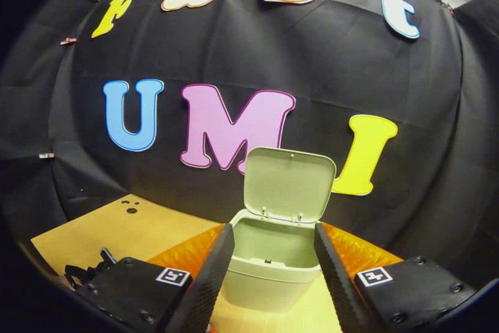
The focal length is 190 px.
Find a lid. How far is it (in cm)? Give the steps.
Pixel: (288, 176)
Edge pixels: (244, 178), (330, 192)
Apparent span = sqrt((330 - 244)**2 + (192 - 178)**2) = 87 px
True span ~ 19.1 cm
Distance = focal length * true span / apparent span = 190 * 19.1 / 87 = 41.7 cm
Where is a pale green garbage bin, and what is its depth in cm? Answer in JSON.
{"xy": [272, 273], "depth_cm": 25.5}
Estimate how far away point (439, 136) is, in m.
0.505
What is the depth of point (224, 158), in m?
0.588
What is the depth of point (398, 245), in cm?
58.7
